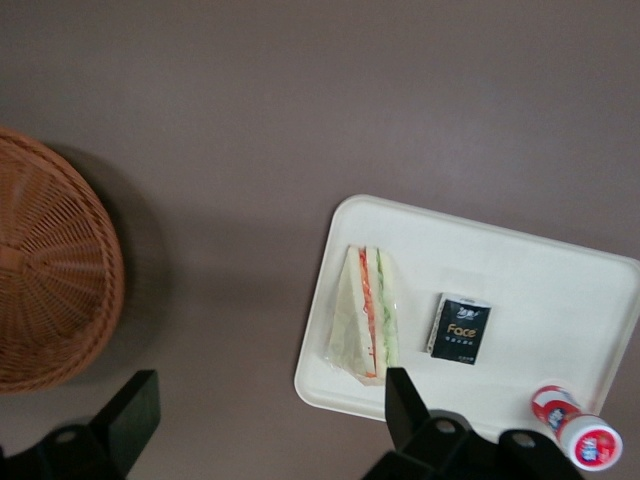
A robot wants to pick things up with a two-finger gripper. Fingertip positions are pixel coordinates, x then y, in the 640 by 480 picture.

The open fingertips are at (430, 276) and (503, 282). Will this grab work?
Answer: No

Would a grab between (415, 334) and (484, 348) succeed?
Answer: Yes

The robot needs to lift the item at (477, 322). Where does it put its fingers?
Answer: [[426, 354], [461, 289]]

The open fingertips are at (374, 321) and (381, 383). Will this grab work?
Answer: No

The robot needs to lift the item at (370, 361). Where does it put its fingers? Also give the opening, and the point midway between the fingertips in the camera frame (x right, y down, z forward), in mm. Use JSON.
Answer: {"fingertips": [[351, 379], [401, 327]], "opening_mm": 90, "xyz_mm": [65, 133, 474]}

